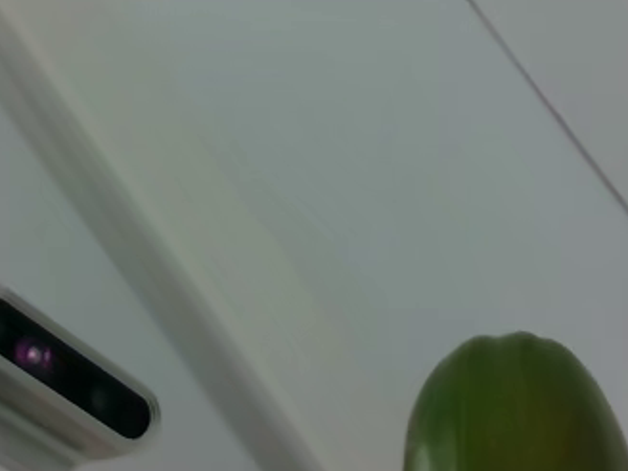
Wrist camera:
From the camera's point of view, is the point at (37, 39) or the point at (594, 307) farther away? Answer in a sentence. The farther one is the point at (37, 39).
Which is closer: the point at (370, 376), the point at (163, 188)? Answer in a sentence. That's the point at (370, 376).
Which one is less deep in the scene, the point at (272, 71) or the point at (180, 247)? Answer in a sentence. The point at (272, 71) is closer to the camera.
